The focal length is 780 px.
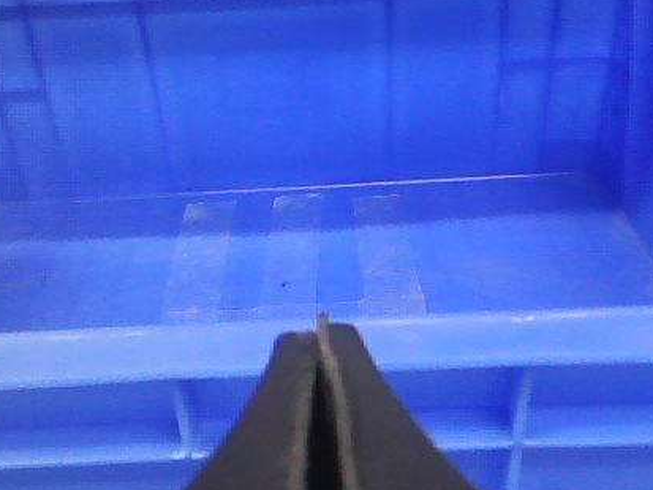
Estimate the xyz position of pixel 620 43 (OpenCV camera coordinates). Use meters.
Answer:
(0.163, -0.112, 0.430)

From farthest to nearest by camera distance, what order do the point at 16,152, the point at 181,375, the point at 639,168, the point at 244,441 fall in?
the point at 16,152
the point at 639,168
the point at 181,375
the point at 244,441

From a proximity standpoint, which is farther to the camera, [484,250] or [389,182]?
[389,182]

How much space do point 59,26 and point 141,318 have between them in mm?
170

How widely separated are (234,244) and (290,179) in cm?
6.3

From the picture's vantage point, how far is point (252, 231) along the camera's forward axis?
458mm

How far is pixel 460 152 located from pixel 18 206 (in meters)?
0.280

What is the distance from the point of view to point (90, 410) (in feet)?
0.523

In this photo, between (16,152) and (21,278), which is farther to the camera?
(16,152)

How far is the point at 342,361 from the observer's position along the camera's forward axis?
0.102 meters

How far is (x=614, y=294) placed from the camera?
0.401 meters

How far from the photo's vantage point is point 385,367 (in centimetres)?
14.3

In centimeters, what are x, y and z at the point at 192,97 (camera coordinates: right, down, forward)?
(-7.9, -8.7, 45.2)

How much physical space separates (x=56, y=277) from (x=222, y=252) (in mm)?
92

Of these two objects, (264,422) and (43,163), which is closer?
(264,422)

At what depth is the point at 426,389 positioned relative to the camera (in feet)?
0.514

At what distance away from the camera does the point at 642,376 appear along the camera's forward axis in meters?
0.156

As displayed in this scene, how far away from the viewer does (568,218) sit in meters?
0.453

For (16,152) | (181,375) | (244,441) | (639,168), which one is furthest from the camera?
(16,152)

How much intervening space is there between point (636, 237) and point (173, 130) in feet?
0.890

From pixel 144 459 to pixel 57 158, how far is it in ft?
1.150

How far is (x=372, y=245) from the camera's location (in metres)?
0.442

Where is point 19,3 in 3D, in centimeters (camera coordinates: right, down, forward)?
(-16.9, -13.3, 41.7)
